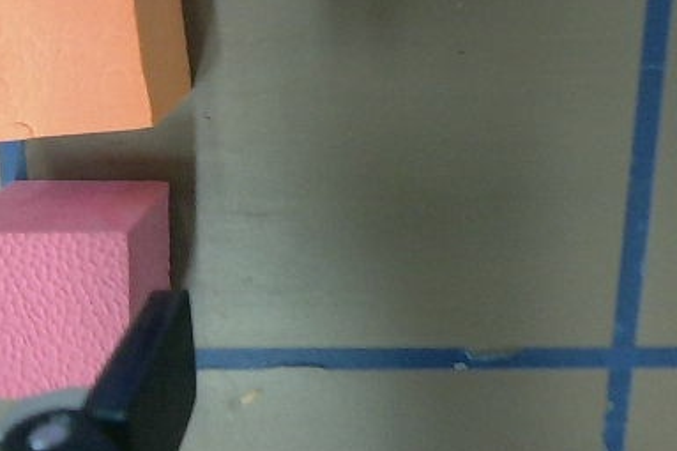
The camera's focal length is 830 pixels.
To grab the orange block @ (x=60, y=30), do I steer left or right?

Left.

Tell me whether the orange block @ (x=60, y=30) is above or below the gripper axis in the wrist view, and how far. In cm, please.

4.1 centimetres up.

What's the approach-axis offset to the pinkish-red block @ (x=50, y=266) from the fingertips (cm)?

About 9.2 centimetres.

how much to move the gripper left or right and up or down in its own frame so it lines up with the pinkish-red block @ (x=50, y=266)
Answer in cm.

11.7 centimetres left / 3.2 centimetres down.

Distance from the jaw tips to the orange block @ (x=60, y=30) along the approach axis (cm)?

About 9.6 centimetres.

